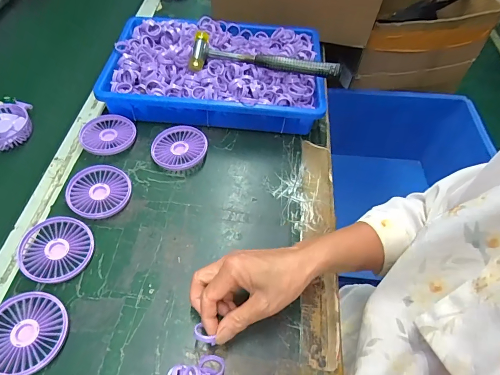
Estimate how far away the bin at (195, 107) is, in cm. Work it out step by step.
Edge pixels: (95, 83), (327, 101)
Real size parallel to the image plane ≈ 41.6 cm
Size in pixels = √((327 − 95)² + (101 − 83)²) = 233 px
Focal length ≈ 330 px
Distance from the camera = focal length × real size ÷ size in pixels = 330 × 41.6 ÷ 233 = 58.9 cm
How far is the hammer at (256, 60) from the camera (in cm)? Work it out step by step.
Edge pixels: (189, 60), (342, 66)
Real size parallel to the image plane ≈ 24.5 cm
Size in pixels = √((342 − 189)² + (66 − 60)²) = 153 px
Distance from the camera = focal length × real size ÷ size in pixels = 330 × 24.5 ÷ 153 = 52.8 cm
